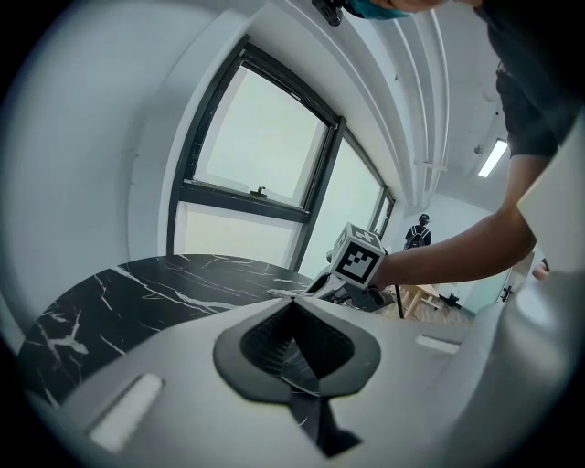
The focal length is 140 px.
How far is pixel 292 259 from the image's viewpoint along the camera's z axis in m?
1.175

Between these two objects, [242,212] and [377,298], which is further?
[242,212]

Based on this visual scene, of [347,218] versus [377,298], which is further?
[347,218]

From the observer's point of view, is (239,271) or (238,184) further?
(238,184)

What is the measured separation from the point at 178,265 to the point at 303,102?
43.07 inches

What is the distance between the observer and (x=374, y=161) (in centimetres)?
148.1

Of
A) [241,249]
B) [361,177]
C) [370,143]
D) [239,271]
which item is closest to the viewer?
[239,271]

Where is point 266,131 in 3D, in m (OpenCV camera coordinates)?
(-0.152, -0.606, 0.726)

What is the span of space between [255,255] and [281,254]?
240 millimetres

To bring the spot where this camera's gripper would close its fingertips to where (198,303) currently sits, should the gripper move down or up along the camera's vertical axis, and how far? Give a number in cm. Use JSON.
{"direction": "down", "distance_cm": 10.4}

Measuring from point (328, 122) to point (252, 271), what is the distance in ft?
3.734

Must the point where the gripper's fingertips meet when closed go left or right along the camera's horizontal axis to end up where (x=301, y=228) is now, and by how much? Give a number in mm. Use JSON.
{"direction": "right", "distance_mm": 72}

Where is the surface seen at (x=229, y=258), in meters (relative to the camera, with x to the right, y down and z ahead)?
(-0.224, 0.099, 0.473)

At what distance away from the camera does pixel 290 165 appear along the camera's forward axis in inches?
36.36

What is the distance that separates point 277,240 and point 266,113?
87.5 centimetres

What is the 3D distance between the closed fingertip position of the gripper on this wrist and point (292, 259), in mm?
1092

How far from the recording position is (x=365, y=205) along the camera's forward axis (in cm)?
188.7

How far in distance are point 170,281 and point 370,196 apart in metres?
2.347

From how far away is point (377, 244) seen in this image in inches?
7.90

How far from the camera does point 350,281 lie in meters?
0.197

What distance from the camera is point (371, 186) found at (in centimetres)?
185.1

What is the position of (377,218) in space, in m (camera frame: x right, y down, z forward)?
(1.546, -0.234, 2.264)

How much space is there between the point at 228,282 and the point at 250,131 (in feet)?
2.597

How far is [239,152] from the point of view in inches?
27.32

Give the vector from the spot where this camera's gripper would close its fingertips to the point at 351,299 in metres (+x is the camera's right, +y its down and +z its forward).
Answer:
(0.100, 0.070, 0.113)

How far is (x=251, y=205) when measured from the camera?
2.566 ft

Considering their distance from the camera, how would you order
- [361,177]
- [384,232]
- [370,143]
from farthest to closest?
[384,232] → [361,177] → [370,143]
